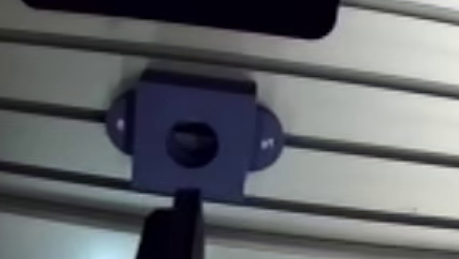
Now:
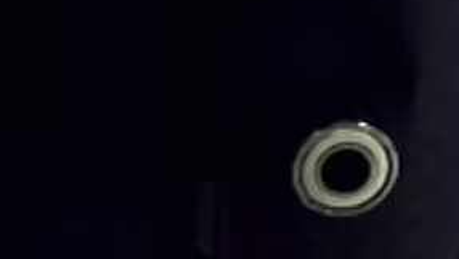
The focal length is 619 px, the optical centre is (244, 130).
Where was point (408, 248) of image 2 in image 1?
out of view
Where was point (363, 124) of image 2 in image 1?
out of view
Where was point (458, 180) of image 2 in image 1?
out of view
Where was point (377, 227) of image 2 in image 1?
out of view
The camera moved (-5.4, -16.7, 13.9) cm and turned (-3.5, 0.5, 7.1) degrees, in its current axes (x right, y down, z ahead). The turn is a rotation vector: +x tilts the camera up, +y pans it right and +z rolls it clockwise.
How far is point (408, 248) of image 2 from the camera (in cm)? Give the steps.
In image 1: out of view, so can't triangulate
Depth ~ 21.1 cm
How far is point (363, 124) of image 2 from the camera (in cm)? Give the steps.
In image 1: out of view, so can't triangulate
Depth ~ 18.7 cm
